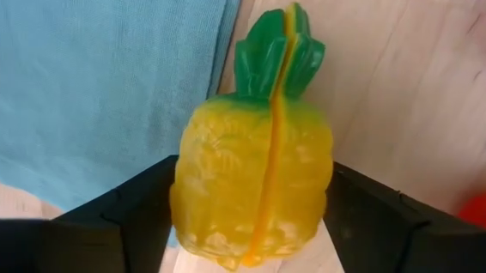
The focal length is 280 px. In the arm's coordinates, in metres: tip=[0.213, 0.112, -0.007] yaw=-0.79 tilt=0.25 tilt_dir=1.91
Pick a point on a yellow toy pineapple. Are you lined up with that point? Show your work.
Yellow toy pineapple: at (252, 178)
Spot straight below the gripper: (248, 169)
Gap right in the image ≈ 0.006 m
Gap up in the image ≈ 0.011 m, after correcting for the viewing angle (in raw pixels, the point is below the landing spot)
Image right, in the arm's axes = (cos(yaw), sin(yaw)) = (cos(-0.79), sin(-0.79)) = (0.704, -0.710)
Image up, in the arm's axes = (-sin(yaw), cos(yaw)) = (0.710, 0.704)
Move = gap right * image right + gap up * image up = 0.006 * (0.704, -0.710) + 0.011 * (0.710, 0.704) = (0.012, 0.003) m
New position = tip + move = (0.213, 0.112) + (0.012, 0.003) = (0.225, 0.115) m
Distance to move = sqrt(0.012^2 + 0.003^2) = 0.012 m
Lined up (within 0.02 m)? 0.012 < 0.02, so yes
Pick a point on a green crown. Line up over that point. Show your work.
Green crown: at (276, 50)
Spot straight below the gripper: (248, 169)
Gap right in the image ≈ 0.010 m
Gap up in the image ≈ 0.045 m
Image right, in the arm's axes = (cos(yaw), sin(yaw)) = (cos(-0.79), sin(-0.79)) = (0.704, -0.710)
Image up, in the arm's axes = (-sin(yaw), cos(yaw)) = (0.710, 0.704)
Move = gap right * image right + gap up * image up = 0.010 * (0.704, -0.710) + 0.045 * (0.710, 0.704) = (0.039, 0.025) m
New position = tip + move = (0.213, 0.112) + (0.039, 0.025) = (0.252, 0.137) m
Distance to move = sqrt(0.039^2 + 0.025^2) = 0.046 m
Lined up to begin with (within 0.02 m)? 0.046 >= 0.02, so no
